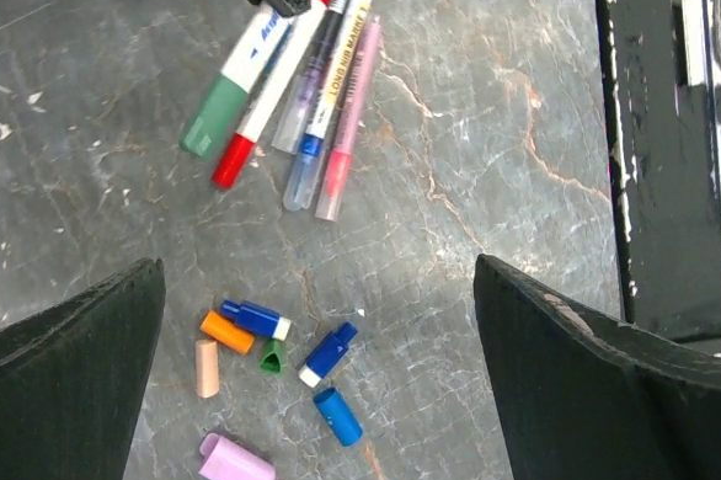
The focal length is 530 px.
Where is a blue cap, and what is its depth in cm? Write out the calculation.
Position in the image: (329, 401)
Opposite edges: (322, 392), (355, 441)
Apparent size = sqrt((355 - 322)**2 + (441 - 392)**2) = 59 px
True size ~ 3.3 cm
Depth = focal length * true size / apparent size = 530 * 3.3 / 59 = 29.6 cm
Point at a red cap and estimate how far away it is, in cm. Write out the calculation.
Position in the image: (238, 152)
Opposite edges: (219, 185), (245, 138)
Apparent size = sqrt((245 - 219)**2 + (185 - 138)**2) = 54 px
True size ~ 3.0 cm
Depth = focal length * true size / apparent size = 530 * 3.0 / 54 = 29.4 cm
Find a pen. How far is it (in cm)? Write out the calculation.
Position in the image: (364, 65)
Opposite edges: (325, 218), (377, 17)
Apparent size = sqrt((377 - 325)**2 + (218 - 17)**2) = 208 px
True size ~ 11.6 cm
Depth = focal length * true size / apparent size = 530 * 11.6 / 208 = 29.6 cm
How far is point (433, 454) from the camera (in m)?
0.320
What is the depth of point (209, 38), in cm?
30.0
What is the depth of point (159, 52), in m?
0.299
